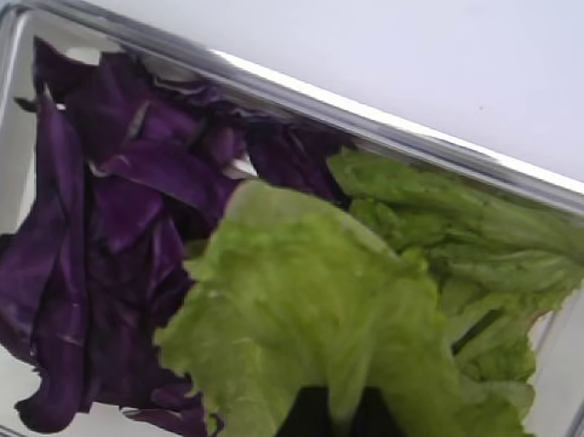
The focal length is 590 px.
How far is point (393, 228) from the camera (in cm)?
17.2
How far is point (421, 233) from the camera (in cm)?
17.2
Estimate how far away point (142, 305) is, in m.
0.192
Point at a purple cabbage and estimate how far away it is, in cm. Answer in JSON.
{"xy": [136, 149], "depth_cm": 18.4}
